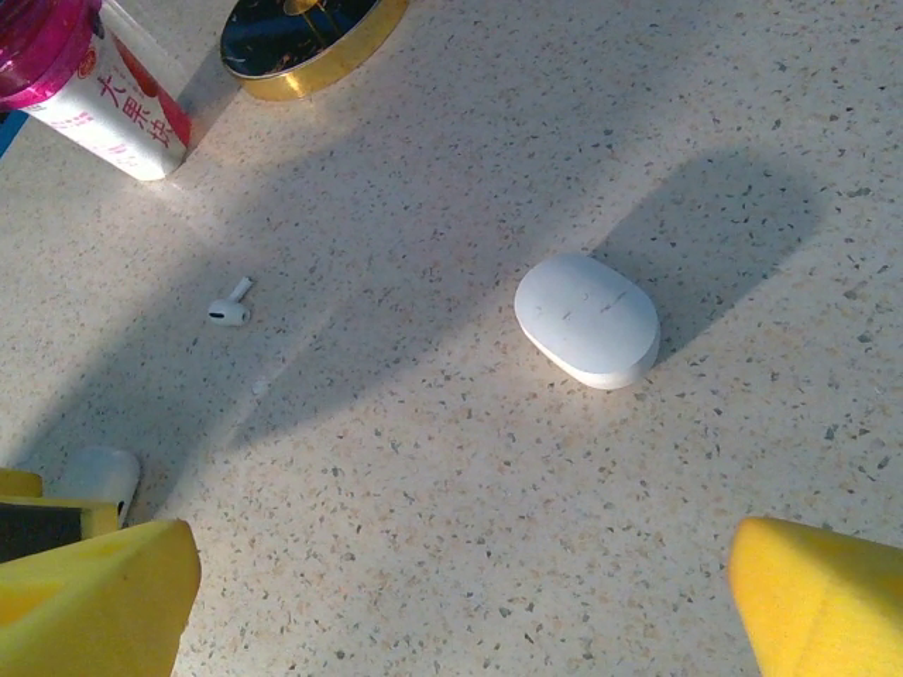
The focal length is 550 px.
Please provide the x, y, z coordinates, in centimetres, of the pink-capped drink bottle in a frame centered at the closed fingertips of the gripper and aligned with the camera (x forward, y left, z up).
(26.5, 21.8, 20.0)

